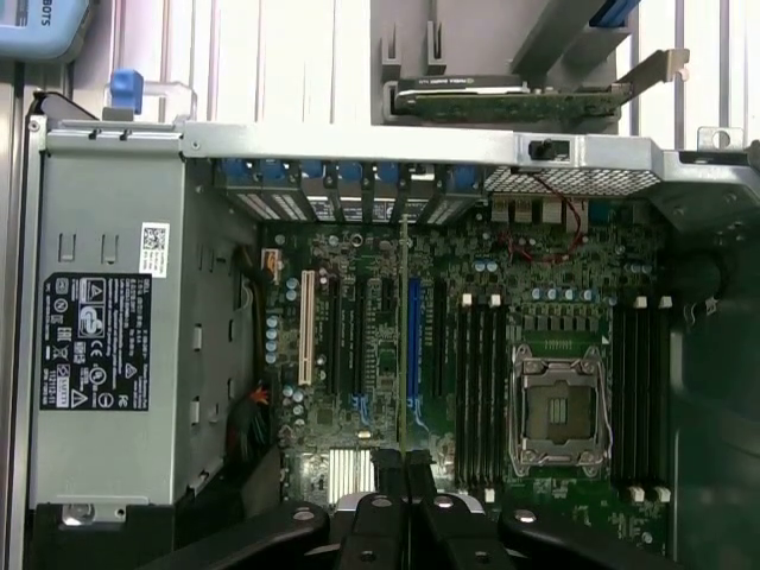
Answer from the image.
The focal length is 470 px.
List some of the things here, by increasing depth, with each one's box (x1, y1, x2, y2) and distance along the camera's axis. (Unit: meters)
- blue plastic clip: [109, 69, 144, 115], 0.223 m
- blue plastic clip: [300, 159, 324, 179], 0.247 m
- blue plastic clip: [260, 159, 286, 180], 0.247 m
- blue plastic clip: [222, 159, 251, 179], 0.248 m
- blue plastic clip: [378, 163, 399, 184], 0.250 m
- blue plastic clip: [451, 165, 477, 191], 0.250 m
- blue plastic clip: [338, 162, 362, 183], 0.250 m

